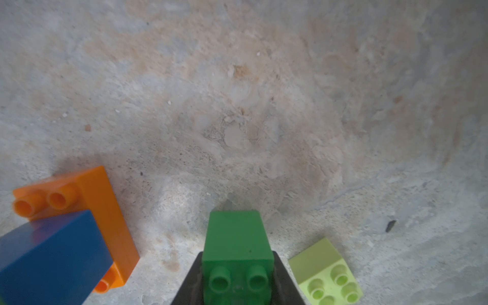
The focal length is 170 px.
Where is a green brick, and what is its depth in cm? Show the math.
Position in the image: (238, 259)
Endpoints: (202, 257), (273, 257)
Span in the image = 273 - 202 = 71 px
True span ≈ 3.1 cm
Depth = focal length · true span / span in the image = 170 · 3.1 / 71 = 7.4 cm
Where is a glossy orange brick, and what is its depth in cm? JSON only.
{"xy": [78, 191], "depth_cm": 8.3}
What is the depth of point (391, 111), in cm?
10.1
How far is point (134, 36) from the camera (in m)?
0.084
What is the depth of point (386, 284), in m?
0.136
